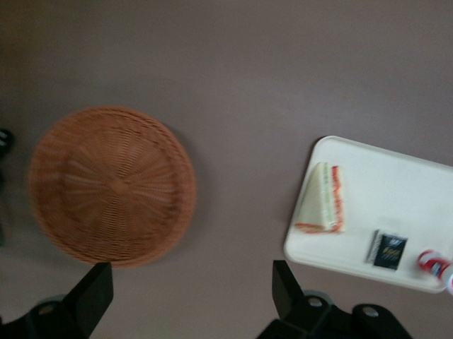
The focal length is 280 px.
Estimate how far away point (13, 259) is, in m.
0.549
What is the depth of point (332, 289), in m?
0.590
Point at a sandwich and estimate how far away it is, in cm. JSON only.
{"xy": [321, 201], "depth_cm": 48.8}
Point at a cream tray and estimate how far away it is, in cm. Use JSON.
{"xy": [396, 177], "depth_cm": 55.6}
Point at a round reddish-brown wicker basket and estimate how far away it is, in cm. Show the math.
Pixel: (114, 186)
Edges: (28, 187), (196, 187)
Apparent size = 196 - 28 = 168 px
True size ≈ 28.7 cm
Depth = focal length · true size / apparent size = 280 · 28.7 / 168 = 47.8 cm
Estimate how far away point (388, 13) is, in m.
0.508
